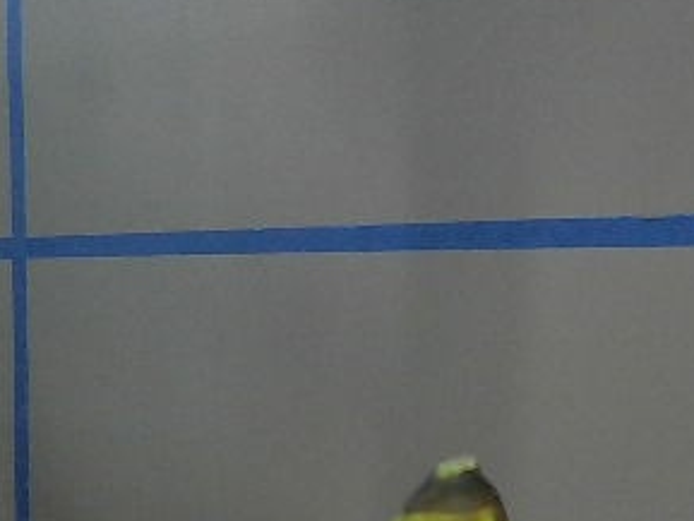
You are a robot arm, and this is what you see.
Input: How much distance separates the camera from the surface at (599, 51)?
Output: Around 36.4cm.
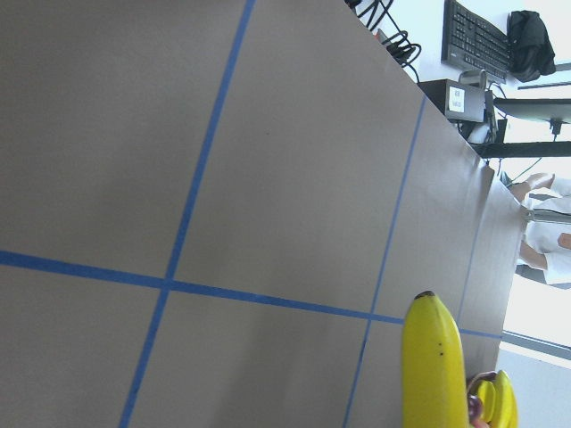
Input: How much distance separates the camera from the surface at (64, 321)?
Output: Around 33.2cm.
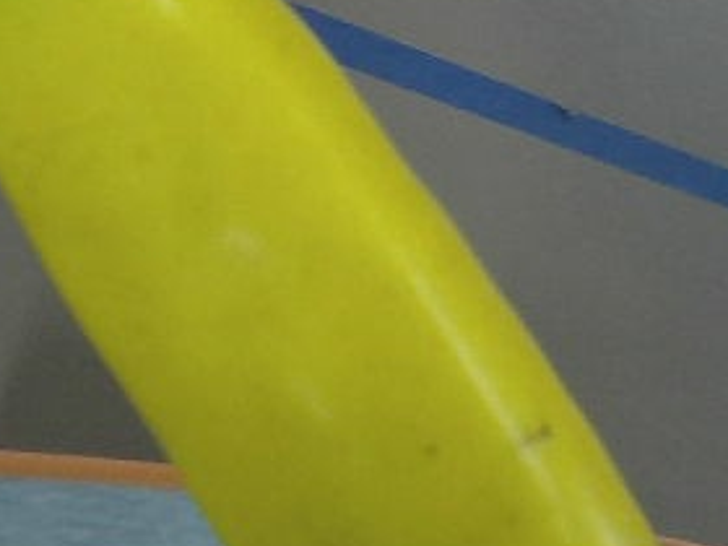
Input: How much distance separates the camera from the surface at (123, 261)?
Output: Around 11.9cm.
